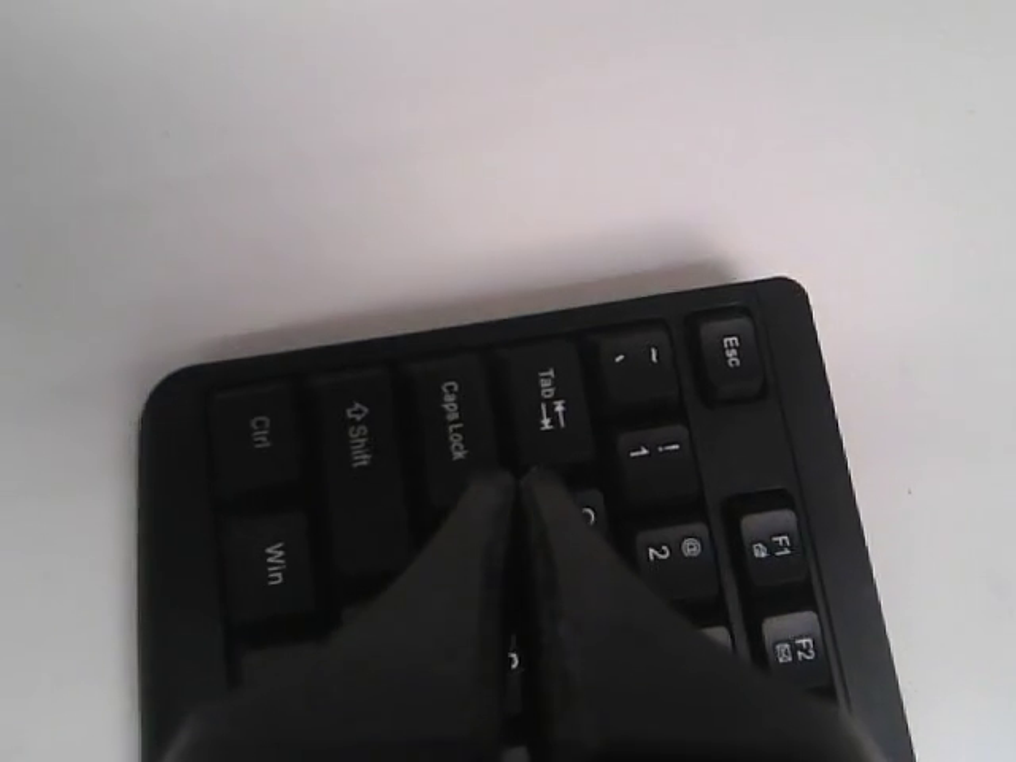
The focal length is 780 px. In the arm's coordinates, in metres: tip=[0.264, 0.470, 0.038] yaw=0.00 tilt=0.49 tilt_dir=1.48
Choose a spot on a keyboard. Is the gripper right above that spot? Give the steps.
Keyboard: pixel (302, 472)
Spot straight below the gripper: (496, 533)
Gap right in the image ≈ -0.039 m
Gap up in the image ≈ 0.013 m
Image right, in the arm's axes = (cos(yaw), sin(yaw)) = (cos(0.00), sin(0.00)) = (1.000, 0.000)
Image up, in the arm's axes = (-sin(yaw), cos(yaw)) = (0.000, 1.000)
Move = gap right · image right + gap up · image up = -0.039 · (1.000, 0.000) + 0.013 · (0.000, 1.000) = (-0.039, 0.013) m
Goal = tip + move = (0.264, 0.470) + (-0.039, 0.013) = (0.225, 0.483) m
Length of the move = √((-0.039)² + 0.013²) = 0.041 m
Lined up (within 0.02 m)? 0.041 ≥ 0.02, so no
